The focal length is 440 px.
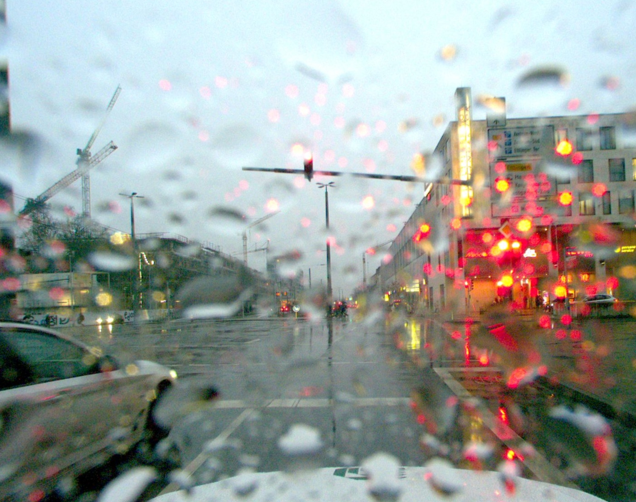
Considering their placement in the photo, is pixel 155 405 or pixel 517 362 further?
pixel 517 362

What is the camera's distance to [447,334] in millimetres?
56585

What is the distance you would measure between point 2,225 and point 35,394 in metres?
13.5

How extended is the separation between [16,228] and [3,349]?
521 inches

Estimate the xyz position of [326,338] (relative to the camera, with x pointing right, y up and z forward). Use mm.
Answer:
(1071, -8541, 42450)

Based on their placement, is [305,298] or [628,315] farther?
[305,298]

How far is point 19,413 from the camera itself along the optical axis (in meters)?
3.03

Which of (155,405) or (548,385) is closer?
(155,405)

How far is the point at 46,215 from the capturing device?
583 inches

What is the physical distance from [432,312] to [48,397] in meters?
57.5

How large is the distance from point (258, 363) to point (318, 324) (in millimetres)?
32025

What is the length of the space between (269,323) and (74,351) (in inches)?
1539

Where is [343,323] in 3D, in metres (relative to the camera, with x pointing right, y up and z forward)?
(3.02, -7.76, 46.72)

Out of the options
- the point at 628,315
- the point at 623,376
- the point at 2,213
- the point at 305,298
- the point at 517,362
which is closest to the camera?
the point at 623,376

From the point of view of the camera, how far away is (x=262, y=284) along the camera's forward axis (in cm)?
4276

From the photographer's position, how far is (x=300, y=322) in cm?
4260

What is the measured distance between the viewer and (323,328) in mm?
42520

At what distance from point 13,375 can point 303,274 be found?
40033mm

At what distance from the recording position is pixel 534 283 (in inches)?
2234

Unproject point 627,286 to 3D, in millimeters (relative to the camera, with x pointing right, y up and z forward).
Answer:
(35739, -3962, 46780)

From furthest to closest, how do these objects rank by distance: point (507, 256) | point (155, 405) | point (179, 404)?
point (507, 256) → point (179, 404) → point (155, 405)

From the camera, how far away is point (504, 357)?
419 inches

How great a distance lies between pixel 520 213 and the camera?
42.9 ft
